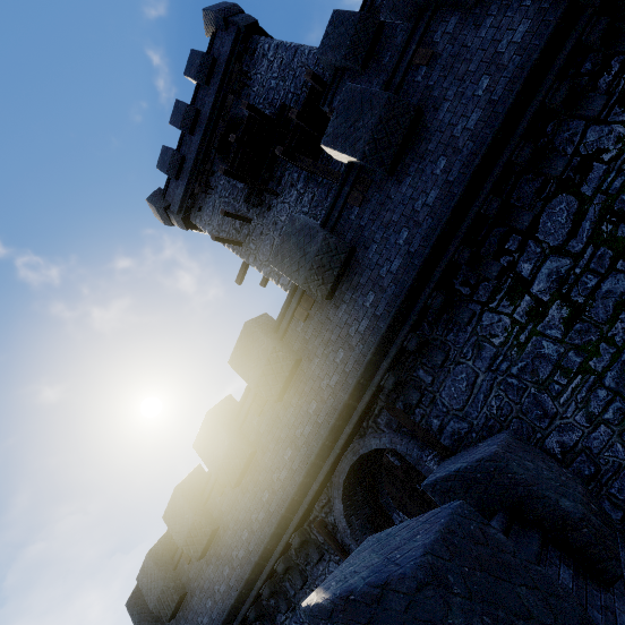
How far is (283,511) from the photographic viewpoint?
9.18m

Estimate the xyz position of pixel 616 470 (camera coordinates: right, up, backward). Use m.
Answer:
(4.87, -2.53, -5.67)

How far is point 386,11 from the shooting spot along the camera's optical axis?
790 cm

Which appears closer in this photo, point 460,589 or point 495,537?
point 460,589

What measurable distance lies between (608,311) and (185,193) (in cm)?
1970

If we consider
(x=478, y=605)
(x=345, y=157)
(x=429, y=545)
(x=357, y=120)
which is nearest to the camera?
(x=478, y=605)

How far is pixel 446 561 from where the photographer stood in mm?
2866

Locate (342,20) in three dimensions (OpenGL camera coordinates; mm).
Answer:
(942, 8998, -11170)

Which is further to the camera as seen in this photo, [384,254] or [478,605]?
[384,254]

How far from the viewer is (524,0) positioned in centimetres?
617

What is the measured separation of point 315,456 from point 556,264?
646cm

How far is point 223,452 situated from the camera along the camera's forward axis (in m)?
9.94

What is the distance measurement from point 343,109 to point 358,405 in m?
6.50

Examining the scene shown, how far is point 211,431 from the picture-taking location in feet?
33.7

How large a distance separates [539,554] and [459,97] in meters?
7.38

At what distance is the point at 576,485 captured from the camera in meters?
5.19

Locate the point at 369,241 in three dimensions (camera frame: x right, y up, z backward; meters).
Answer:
(1.27, 1.55, -7.92)

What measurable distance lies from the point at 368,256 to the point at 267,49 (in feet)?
48.6

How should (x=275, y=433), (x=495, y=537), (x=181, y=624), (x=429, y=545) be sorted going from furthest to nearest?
(x=181, y=624), (x=275, y=433), (x=495, y=537), (x=429, y=545)

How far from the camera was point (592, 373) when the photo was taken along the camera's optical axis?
5.88 meters

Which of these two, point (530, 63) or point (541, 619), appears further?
point (530, 63)

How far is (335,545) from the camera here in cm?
867

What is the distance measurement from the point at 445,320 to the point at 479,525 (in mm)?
4493
